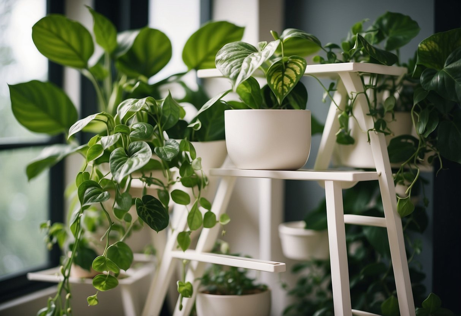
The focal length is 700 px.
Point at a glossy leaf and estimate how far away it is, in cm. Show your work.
Location: (42, 106)
Endpoints: (10, 92), (73, 121)
Span in the image = sqrt((73 - 10)^2 + (121 - 92)^2) = 69 px
Real span ≈ 14.9 cm
Depth = focal length * real span / span in the image = 700 * 14.9 / 69 = 151.2 cm
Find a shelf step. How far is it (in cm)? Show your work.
Location: (230, 261)
Endpoints: (171, 253), (285, 268)
Span in the image = sqrt((285 - 171)^2 + (268 - 253)^2) = 115 px
Real span ≈ 21.0 cm
Depth = focal length * real span / span in the image = 700 * 21.0 / 115 = 127.8 cm
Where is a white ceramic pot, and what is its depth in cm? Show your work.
Location: (268, 138)
Endpoints: (225, 136), (309, 140)
Span in the image = sqrt((309 - 225)^2 + (140 - 136)^2) = 84 px
Real span ≈ 15.0 cm
Depth = focal length * real span / span in the image = 700 * 15.0 / 84 = 125.0 cm
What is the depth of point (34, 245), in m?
1.69
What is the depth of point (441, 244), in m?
1.46
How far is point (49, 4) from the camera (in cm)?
169.4
